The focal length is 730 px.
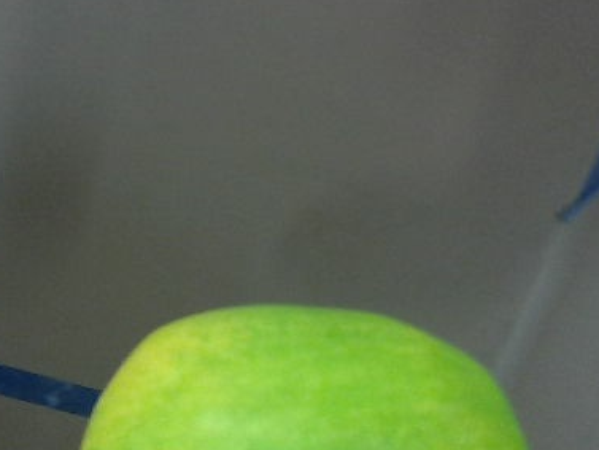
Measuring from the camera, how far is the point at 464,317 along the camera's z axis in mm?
222

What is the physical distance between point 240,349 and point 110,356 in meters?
0.058

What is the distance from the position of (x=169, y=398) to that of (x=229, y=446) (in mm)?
19

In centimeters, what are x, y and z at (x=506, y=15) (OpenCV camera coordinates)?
(5.6, -5.7, 20.7)

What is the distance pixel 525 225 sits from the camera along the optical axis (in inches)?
8.66

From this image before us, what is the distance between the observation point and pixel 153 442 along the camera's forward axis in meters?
0.149

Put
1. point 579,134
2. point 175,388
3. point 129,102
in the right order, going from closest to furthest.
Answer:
point 175,388 → point 129,102 → point 579,134

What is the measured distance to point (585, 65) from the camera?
0.700ft

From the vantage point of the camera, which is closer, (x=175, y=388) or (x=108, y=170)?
(x=175, y=388)

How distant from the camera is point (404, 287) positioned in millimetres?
218

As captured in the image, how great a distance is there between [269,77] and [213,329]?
71mm

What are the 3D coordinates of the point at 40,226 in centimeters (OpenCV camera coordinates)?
(-7.2, 0.0, 19.9)

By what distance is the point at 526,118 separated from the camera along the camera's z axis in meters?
0.214

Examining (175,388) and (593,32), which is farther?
(593,32)

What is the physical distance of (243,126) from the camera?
202 millimetres

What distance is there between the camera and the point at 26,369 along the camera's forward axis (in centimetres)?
20.5

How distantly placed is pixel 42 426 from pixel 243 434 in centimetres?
9.0

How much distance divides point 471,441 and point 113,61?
0.129 meters

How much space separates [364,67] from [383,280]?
61 millimetres

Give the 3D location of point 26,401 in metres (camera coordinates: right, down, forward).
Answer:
(-0.080, 0.051, 0.207)

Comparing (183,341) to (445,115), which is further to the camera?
(445,115)

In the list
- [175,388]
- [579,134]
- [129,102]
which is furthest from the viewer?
[579,134]

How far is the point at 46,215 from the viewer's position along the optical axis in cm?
19.8
